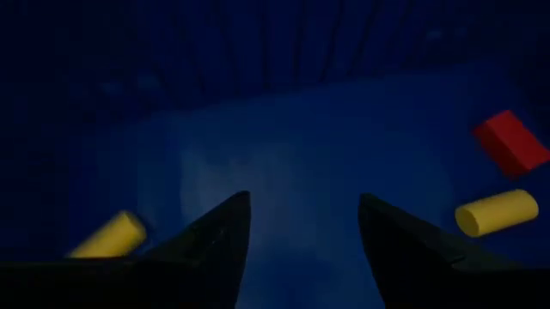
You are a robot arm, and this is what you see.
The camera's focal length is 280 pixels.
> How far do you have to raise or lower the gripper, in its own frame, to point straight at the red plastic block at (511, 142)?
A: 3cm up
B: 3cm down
B
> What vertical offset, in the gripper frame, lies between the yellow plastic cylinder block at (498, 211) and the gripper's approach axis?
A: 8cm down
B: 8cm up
A
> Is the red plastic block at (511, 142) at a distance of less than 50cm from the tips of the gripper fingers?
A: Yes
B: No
A
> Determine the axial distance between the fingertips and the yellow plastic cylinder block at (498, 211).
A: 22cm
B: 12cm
B
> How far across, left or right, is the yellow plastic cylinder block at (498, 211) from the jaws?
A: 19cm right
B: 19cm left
A
